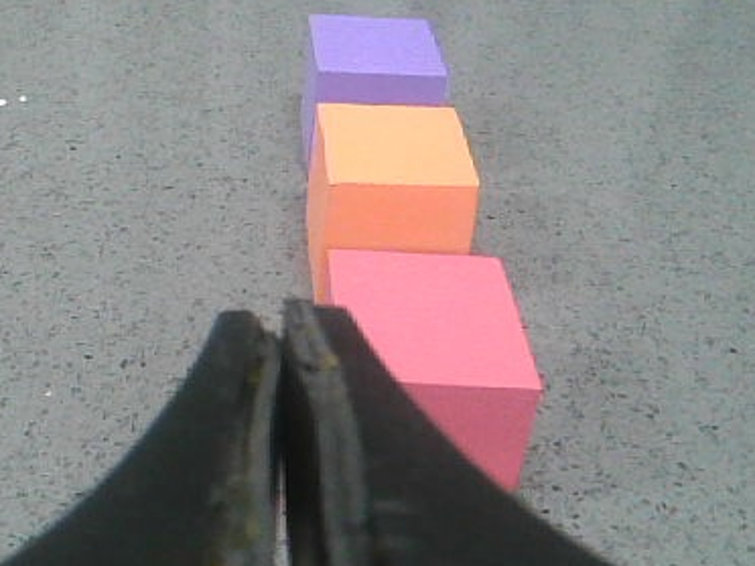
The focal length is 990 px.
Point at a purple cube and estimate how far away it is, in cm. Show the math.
Position in the image: (364, 59)
Opposite edges: (305, 88), (447, 88)
Size in pixels = 447 - 305 = 142 px
Real size ≈ 6.6 cm
Depth = focal length * real size / size in pixels = 990 * 6.6 / 142 = 46.0 cm
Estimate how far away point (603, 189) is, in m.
0.491
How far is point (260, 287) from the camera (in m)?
0.413
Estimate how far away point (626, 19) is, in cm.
66.2
